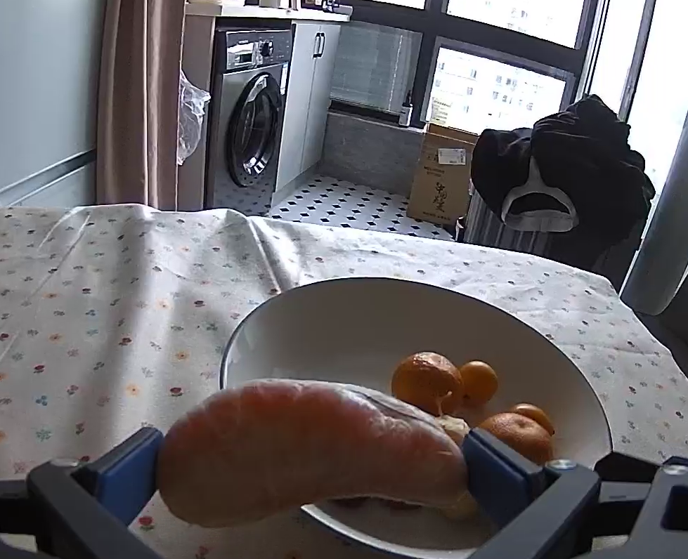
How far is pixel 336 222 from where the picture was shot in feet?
7.593

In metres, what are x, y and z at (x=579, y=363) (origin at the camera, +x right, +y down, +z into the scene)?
(0.177, 0.060, 0.359)

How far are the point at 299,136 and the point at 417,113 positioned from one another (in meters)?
0.715

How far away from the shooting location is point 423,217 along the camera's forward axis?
2.478m

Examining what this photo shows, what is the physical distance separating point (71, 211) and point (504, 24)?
254.4cm

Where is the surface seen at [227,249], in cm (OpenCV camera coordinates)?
(-9.5, -2.5, 42.0)

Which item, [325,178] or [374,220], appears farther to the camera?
[325,178]

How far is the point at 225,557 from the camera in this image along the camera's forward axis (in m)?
0.190

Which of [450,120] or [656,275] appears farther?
[450,120]

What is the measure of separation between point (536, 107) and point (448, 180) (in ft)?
2.401

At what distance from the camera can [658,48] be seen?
141.6cm

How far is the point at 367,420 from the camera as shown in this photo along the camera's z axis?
12.9 centimetres

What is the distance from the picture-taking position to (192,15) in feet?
4.403

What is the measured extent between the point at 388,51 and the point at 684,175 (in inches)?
76.04

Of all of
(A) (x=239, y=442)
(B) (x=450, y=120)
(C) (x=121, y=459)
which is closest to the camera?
(C) (x=121, y=459)

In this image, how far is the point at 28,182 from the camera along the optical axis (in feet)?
2.883

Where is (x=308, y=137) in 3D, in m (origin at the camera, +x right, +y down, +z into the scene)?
(-0.169, -0.708, 2.528)

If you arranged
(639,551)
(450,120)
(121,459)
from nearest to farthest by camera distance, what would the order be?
1. (639,551)
2. (121,459)
3. (450,120)

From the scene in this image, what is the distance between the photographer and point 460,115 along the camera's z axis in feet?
8.789

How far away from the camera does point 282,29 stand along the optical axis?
182.9 centimetres

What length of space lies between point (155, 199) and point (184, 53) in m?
0.508

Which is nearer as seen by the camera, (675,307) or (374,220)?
(675,307)

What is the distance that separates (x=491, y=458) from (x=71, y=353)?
253 mm
